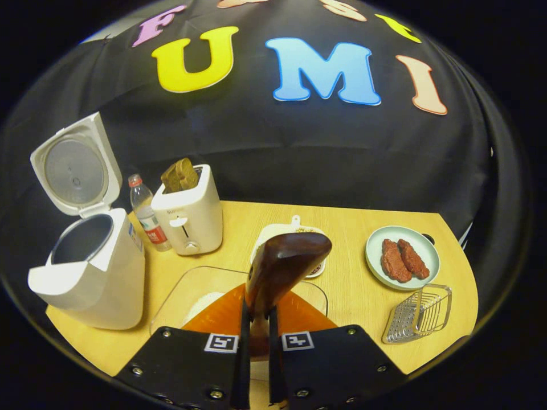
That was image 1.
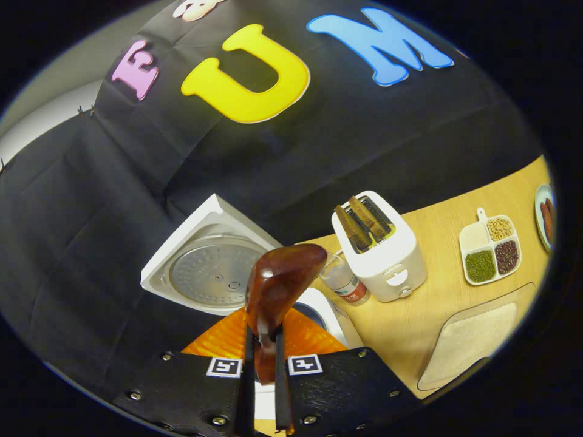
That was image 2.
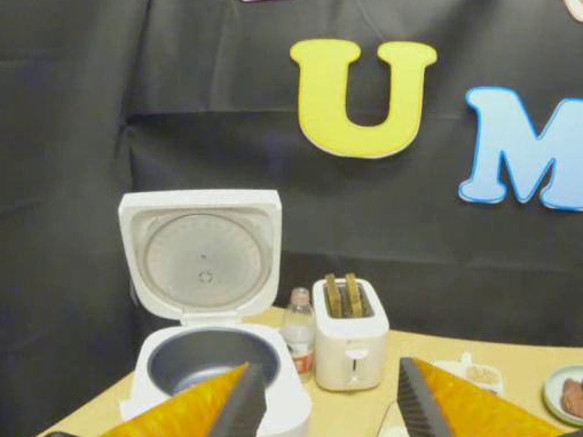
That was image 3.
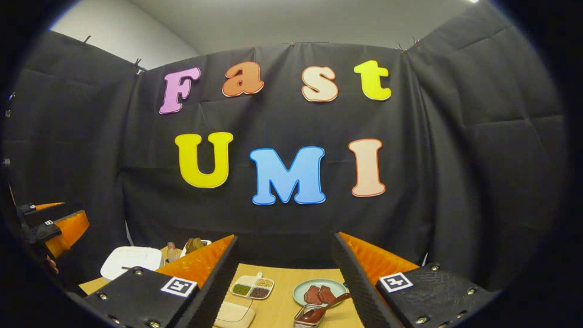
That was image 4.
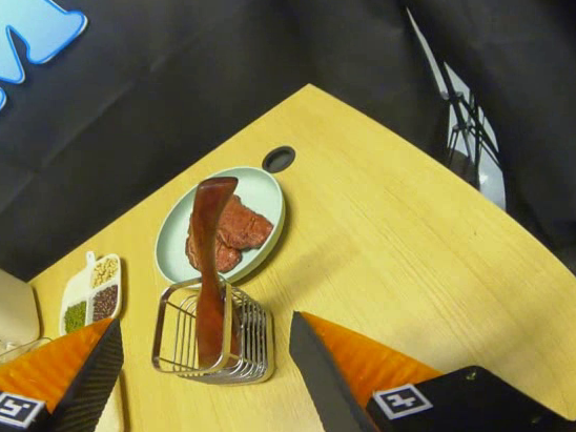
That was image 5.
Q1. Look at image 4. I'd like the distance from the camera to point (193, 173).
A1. 87.2 cm

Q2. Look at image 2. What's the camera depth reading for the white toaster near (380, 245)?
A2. 29.8 cm

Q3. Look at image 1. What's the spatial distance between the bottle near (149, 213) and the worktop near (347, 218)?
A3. 49.4 cm

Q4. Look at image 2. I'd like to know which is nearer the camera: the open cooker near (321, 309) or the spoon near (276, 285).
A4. the spoon

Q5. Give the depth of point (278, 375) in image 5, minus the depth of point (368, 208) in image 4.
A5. -54.2 cm

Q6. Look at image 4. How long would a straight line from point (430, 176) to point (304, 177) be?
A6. 63.5 cm

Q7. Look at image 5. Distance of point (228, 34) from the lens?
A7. 55.8 cm

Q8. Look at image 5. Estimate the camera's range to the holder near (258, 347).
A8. 28.3 cm

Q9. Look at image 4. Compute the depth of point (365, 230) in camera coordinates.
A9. 82.8 cm

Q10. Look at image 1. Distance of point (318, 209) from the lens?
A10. 52.2 cm

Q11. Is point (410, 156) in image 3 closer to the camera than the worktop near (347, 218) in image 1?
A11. no

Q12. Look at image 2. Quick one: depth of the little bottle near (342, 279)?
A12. 32.3 cm

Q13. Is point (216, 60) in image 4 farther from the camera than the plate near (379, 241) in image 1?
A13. yes

